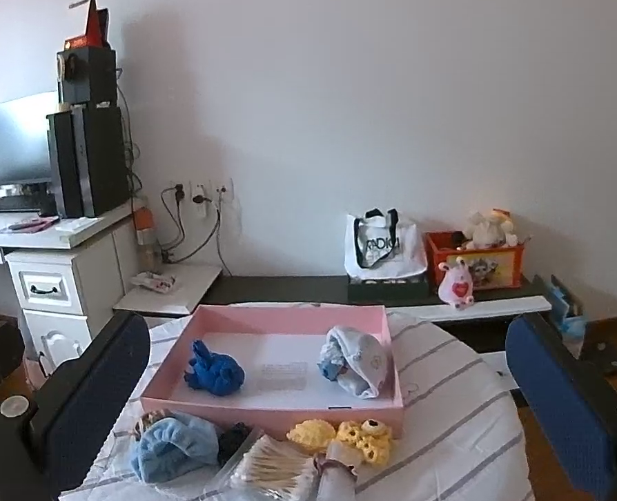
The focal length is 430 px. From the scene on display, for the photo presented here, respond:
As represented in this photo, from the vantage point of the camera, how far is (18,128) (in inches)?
55.34

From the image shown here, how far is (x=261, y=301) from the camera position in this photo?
1.467 m

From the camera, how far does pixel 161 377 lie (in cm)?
47.8

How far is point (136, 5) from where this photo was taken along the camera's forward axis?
138.9 centimetres

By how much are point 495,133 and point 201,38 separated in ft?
3.816

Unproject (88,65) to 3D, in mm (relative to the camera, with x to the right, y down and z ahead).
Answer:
(-772, -613, 1226)

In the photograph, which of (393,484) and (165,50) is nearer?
(393,484)

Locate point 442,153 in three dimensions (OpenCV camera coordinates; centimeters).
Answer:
(49.1, -34.7, 146.9)

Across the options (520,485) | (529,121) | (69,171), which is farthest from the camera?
(529,121)

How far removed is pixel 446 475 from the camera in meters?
0.356

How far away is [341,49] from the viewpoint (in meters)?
1.390

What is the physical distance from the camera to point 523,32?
1.304m

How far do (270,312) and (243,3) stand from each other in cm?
124.8

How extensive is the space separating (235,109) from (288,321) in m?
1.070

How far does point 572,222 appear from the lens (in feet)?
4.928

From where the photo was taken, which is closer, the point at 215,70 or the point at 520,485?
the point at 520,485

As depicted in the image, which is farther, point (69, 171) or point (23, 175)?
point (23, 175)

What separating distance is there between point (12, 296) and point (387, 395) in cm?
217.2

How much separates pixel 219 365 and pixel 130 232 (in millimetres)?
1157

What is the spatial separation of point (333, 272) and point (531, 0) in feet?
4.366

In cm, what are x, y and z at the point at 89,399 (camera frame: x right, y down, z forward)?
(-5.3, 3.8, 9.0)

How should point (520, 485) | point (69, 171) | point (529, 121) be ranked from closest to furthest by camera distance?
point (520, 485) < point (69, 171) < point (529, 121)

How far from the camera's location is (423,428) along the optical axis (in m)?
0.426
